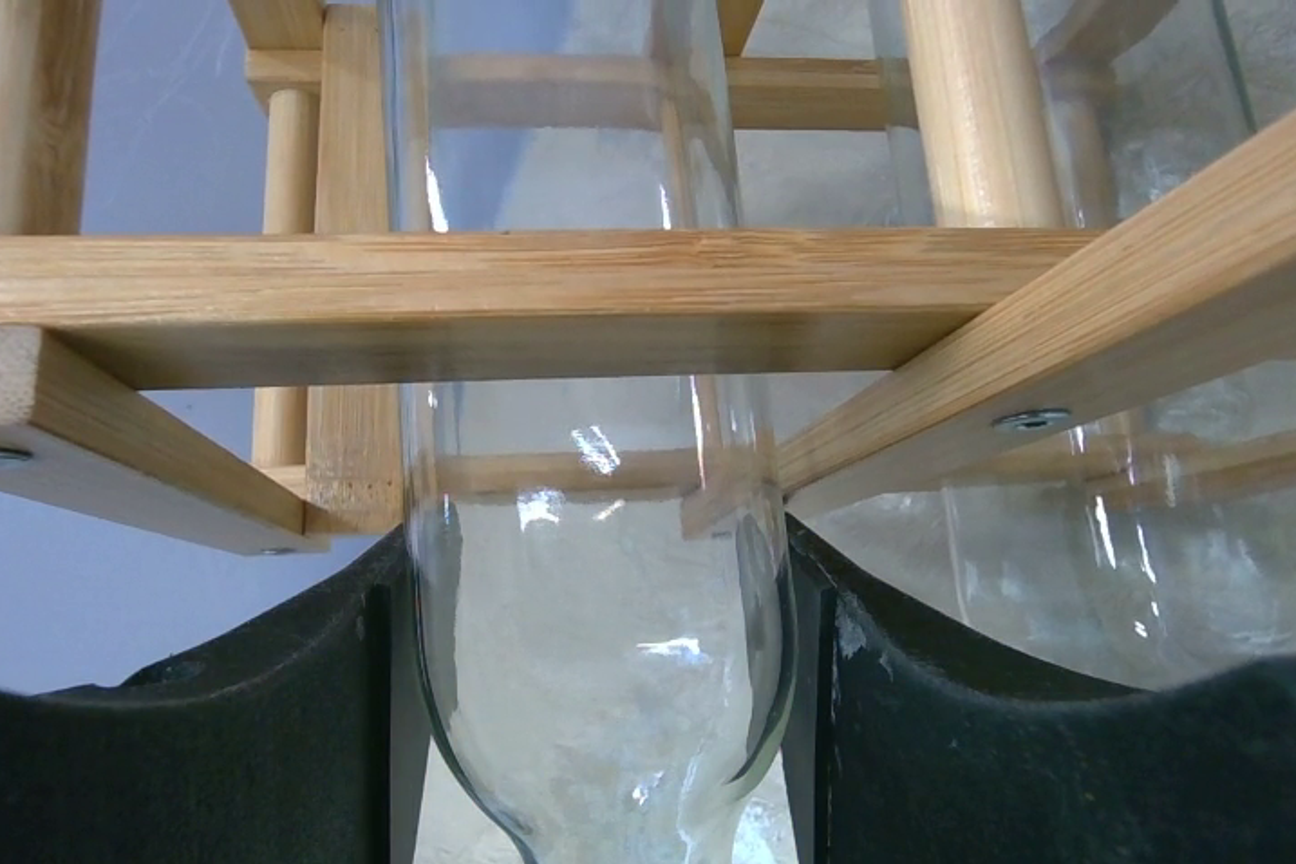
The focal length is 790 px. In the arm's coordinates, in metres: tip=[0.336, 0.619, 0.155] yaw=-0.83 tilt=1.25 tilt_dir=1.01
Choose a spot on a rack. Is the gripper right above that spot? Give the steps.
Rack: at (13, 320)
Spot straight below the gripper: (608, 526)
Offset right in the image ≈ 0.016 m (as if seen from straight overhead; perspective puts the point's pixel left of the landing spot)
Offset up in the image ≈ 0.003 m
Image right, in the arm's axes = (cos(yaw), sin(yaw)) = (cos(-0.83), sin(-0.83)) = (0.675, -0.738)
Image up, in the arm's axes = (-sin(yaw), cos(yaw)) = (0.738, 0.675)
Move = offset right · image right + offset up · image up = 0.016 · (0.675, -0.738) + 0.003 · (0.738, 0.675) = (0.013, -0.010) m
Goal = tip + move = (0.336, 0.619) + (0.013, -0.010) = (0.349, 0.609) m
Length of the move = √(0.013² + (-0.010)²) = 0.016 m
Lined up (within 0.02 m)? 0.016 < 0.02, so yes
